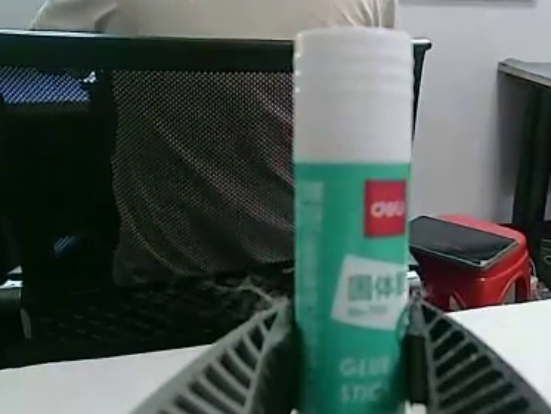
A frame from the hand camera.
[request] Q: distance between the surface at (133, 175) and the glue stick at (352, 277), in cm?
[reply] I get 69.0 cm.
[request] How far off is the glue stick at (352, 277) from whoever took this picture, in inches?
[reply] It's roughly 4.7 in from the lens.
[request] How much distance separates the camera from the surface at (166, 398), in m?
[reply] The surface at (166, 398) sits about 0.104 m away.
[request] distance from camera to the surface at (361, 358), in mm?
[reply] Looks like 120 mm.
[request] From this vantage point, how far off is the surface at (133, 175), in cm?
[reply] Around 78.5 cm.
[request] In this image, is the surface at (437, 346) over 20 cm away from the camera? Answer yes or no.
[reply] no
